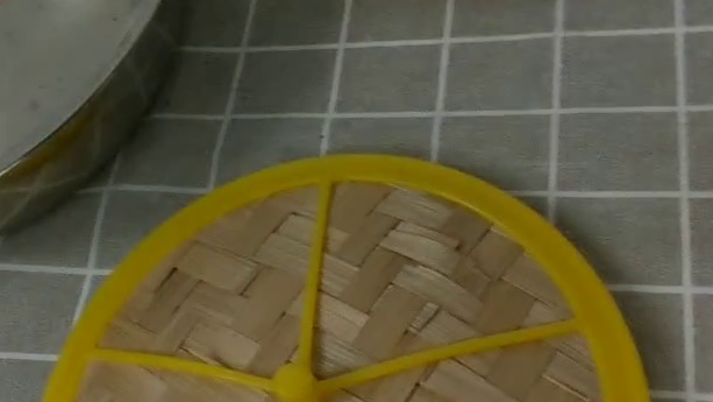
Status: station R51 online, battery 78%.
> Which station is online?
Station R51 is online.
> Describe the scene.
A round woven mat with a yellow rim and yellow spokes lies on a grey cloth with white grid lines. Part of a shiny metal pan or bowl is visible at the upper left.
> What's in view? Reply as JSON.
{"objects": ["round woven item with yellow rim and spokes", "metal pan or bowl", "grey cloth with white grid lines"]}
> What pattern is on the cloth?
The cloth has a grid of white lines on a grey background.
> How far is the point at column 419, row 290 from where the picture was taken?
approx. 15.0 inches
